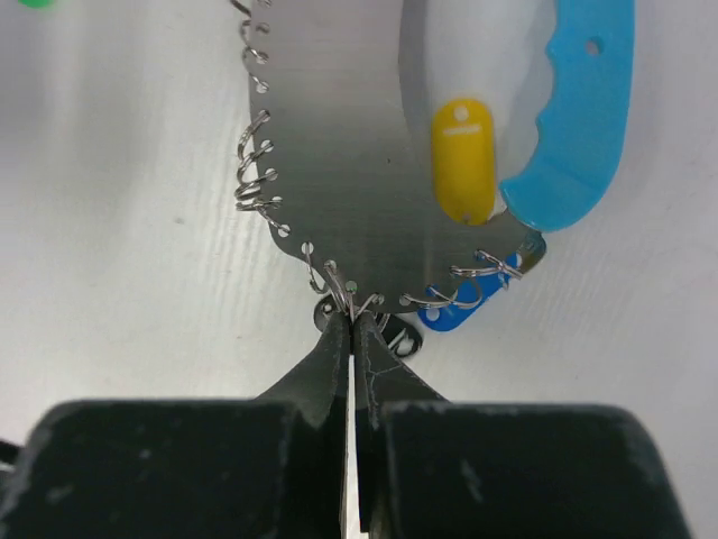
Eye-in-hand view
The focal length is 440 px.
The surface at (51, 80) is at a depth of 18 centimeters.
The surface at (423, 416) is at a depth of 3 centimeters.
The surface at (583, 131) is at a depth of 14 centimeters.
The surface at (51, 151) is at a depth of 19 centimeters.
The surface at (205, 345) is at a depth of 21 centimeters.
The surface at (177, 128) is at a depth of 18 centimeters.
